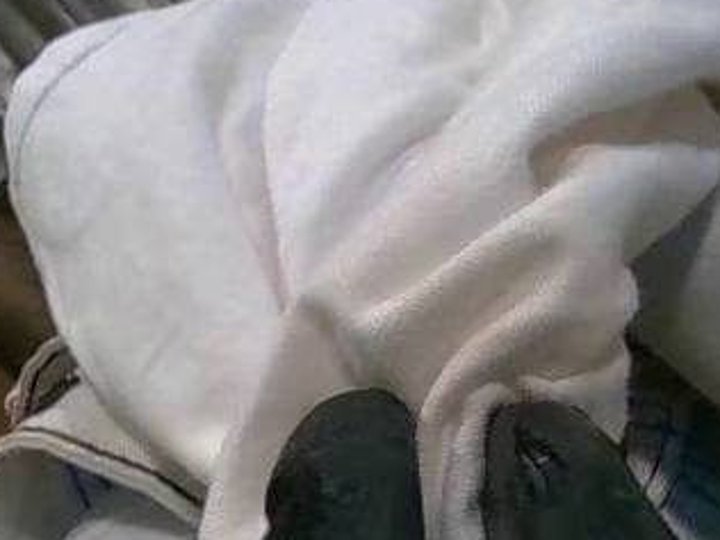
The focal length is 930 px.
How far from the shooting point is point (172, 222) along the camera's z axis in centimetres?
15.7

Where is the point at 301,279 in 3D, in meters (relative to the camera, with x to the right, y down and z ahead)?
(-0.008, 0.002, 0.131)

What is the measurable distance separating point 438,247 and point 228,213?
6.2 centimetres

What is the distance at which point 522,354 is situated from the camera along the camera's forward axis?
0.311ft

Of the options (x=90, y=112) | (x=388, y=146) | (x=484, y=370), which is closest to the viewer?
(x=484, y=370)

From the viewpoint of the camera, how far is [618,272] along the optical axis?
0.102 m

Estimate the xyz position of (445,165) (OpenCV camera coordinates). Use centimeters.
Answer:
(1.0, -1.2, 10.4)

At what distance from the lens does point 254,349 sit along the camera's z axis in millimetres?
141

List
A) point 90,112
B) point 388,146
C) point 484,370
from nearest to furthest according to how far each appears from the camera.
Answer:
point 484,370
point 388,146
point 90,112

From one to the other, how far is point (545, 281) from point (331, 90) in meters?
0.073

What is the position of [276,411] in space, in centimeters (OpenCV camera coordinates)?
(-0.9, 1.6, 10.0)

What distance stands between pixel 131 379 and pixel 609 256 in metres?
0.092

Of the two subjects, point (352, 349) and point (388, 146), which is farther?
point (388, 146)

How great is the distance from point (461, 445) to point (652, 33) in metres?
0.056

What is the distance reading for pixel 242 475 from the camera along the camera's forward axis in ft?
0.330

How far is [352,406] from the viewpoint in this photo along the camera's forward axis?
86 millimetres

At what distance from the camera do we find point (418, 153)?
5.32 inches

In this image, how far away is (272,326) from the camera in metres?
0.141

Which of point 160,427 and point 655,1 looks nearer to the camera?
point 655,1

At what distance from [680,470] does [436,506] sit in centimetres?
6.9

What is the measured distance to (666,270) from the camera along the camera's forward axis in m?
0.124
